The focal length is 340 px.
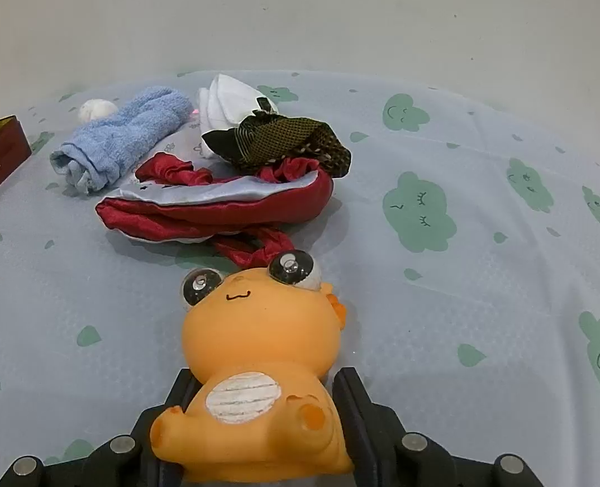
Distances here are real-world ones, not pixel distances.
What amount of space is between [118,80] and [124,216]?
0.373 metres

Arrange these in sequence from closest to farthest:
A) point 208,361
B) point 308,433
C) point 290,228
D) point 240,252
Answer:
point 308,433, point 208,361, point 240,252, point 290,228

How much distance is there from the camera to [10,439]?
0.287ft

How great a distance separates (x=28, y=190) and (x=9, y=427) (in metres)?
0.216

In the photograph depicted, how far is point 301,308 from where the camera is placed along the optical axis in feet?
0.317

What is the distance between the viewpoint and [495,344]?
0.431 feet

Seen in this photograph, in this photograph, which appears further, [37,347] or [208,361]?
[37,347]

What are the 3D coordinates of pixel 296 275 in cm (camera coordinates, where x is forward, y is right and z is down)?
(10.5, -0.1, 1.0)

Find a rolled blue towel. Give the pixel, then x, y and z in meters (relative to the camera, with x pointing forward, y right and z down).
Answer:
(124,140), at (0.212, -0.119, -0.076)

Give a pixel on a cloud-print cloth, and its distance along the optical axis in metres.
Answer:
(493,302), 0.148 metres

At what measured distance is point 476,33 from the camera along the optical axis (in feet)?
0.921

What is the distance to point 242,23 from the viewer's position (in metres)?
0.334

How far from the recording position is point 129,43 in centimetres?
36.3

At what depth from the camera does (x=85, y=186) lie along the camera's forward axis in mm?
202

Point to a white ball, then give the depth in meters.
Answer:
(98, 109), 0.273 meters

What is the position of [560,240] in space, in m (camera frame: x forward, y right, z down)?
(0.188, 0.180, -0.009)

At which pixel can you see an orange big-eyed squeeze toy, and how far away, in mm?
(253, 335), 88 mm

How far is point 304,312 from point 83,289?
122 millimetres

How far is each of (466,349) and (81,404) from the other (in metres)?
0.161

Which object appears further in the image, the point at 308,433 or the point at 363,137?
the point at 363,137

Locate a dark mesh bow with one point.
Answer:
(286, 143)

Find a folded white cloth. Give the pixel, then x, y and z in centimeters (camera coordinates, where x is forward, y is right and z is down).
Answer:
(225, 104), at (19.3, -4.3, -8.5)

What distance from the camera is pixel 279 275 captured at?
10.5 cm
